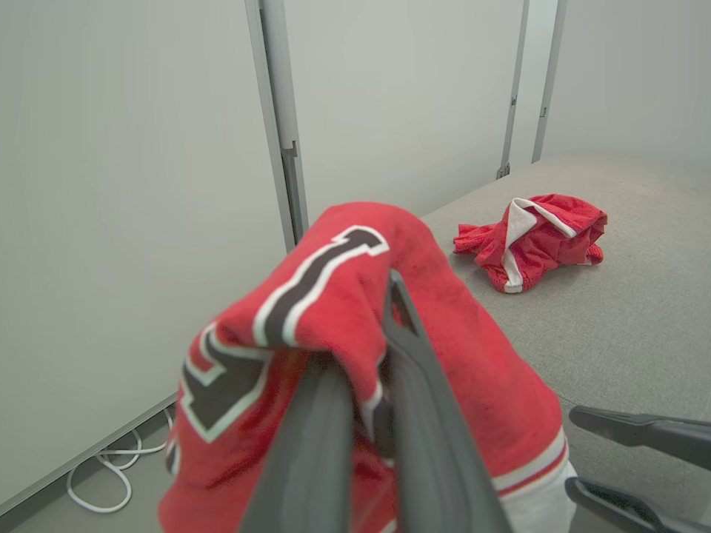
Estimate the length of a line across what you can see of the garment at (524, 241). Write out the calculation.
Real span ≈ 17.4 cm
Edge pixels: (475, 261), (603, 212)
Span in the image = √((603 − 475)² + (261 − 212)²) = 137 px
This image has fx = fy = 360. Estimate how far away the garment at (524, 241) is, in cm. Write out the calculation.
Distance from the camera = focal length × real span / span in the image = 360 × 17.4 / 137 = 45.7 cm
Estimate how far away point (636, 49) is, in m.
1.147
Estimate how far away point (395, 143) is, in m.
1.021
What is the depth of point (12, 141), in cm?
43.9
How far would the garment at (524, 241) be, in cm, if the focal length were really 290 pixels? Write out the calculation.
Distance from the camera = focal length × real span / span in the image = 290 × 17.4 / 137 = 36.8 cm
